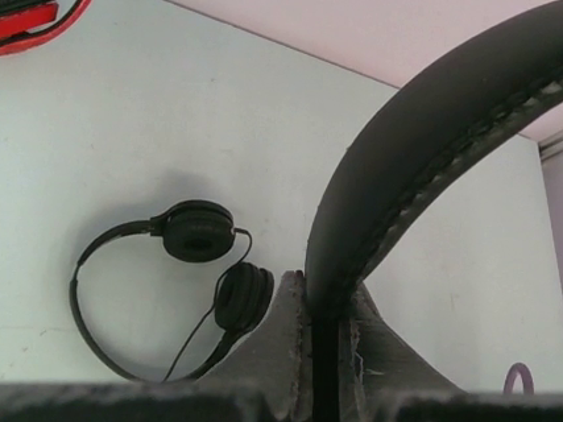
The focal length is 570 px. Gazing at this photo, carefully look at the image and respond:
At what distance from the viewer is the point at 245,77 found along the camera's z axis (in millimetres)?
708

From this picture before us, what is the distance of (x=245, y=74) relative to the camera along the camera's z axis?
709 mm

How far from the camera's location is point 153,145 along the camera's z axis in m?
0.619

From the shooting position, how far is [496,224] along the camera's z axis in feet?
2.777

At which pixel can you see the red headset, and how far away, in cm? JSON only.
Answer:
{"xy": [19, 5], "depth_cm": 51.5}

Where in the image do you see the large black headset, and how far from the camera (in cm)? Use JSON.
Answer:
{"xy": [460, 98], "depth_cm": 9.3}

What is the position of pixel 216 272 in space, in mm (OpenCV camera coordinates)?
(-66, 64, 603)

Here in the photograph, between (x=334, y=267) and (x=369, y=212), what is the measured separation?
0.041 feet

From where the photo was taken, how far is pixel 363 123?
2.559ft

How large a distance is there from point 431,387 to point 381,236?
0.098 feet

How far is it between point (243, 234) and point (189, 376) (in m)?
0.164

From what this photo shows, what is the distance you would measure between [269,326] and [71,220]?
1.601ft

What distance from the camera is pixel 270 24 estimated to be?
28.59 inches

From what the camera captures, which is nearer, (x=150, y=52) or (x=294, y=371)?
(x=294, y=371)

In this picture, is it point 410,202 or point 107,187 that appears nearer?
point 410,202

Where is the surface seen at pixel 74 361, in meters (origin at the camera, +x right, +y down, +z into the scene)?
(-0.180, 0.132, 0.513)

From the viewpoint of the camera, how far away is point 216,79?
0.687 metres

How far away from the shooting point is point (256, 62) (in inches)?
28.49

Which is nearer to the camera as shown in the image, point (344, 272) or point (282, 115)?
point (344, 272)
